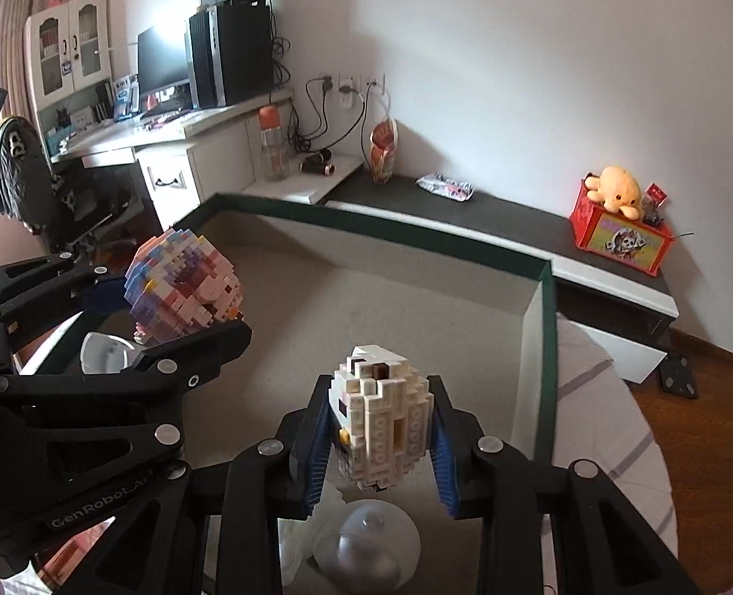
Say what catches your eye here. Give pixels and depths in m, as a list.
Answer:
- white block egg (381,418): 0.084 m
- green-rimmed box (543,344): 0.160 m

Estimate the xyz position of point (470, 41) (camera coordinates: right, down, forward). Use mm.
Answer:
(310, -793, 742)

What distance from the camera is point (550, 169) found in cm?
90.9

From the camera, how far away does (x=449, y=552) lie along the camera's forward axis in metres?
0.12

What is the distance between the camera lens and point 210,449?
15.5cm

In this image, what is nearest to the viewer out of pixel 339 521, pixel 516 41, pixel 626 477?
pixel 339 521

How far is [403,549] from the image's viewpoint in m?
0.09

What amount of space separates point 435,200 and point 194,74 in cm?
91.1

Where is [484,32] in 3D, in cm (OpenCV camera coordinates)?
(34.9, -81.3, 70.5)

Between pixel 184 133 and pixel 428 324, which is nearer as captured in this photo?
pixel 428 324

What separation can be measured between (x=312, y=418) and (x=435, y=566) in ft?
0.34

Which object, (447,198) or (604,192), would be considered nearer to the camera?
(604,192)

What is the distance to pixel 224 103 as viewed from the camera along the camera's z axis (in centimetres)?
83.7

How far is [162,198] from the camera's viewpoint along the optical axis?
0.91 metres

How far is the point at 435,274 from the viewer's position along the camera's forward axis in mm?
232

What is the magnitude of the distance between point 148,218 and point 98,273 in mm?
2165

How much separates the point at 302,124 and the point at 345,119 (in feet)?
0.60

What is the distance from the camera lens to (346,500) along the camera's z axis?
0.14 m
